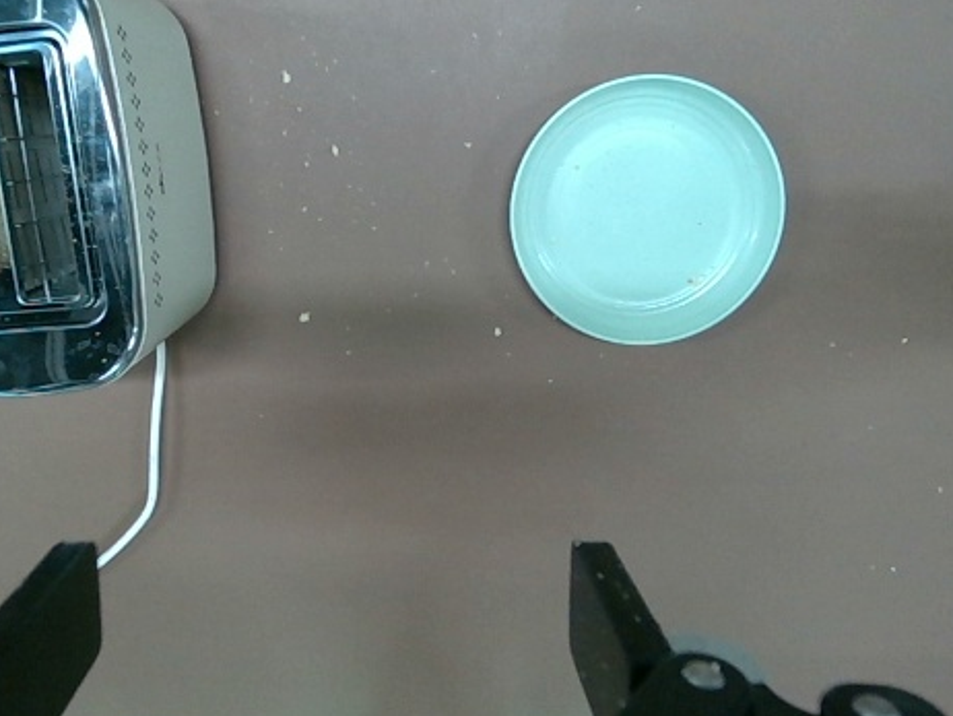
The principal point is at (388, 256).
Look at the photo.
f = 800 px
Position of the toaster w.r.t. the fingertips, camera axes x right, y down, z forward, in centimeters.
-16.2, -16.4, 26.2
